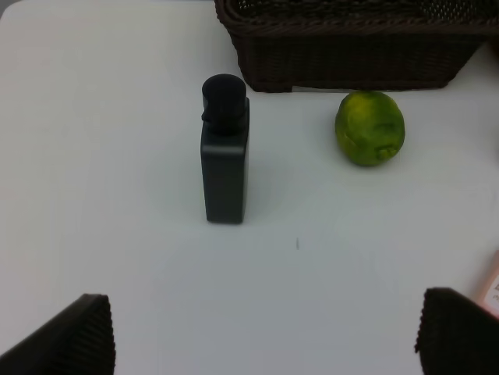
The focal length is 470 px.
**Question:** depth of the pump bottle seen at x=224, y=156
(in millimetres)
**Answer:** around 348 mm

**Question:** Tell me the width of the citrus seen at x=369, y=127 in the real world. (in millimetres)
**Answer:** around 65 mm

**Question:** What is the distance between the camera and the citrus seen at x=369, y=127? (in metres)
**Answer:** around 0.445 m

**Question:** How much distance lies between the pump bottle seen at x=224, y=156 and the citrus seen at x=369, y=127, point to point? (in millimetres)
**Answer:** around 167 mm

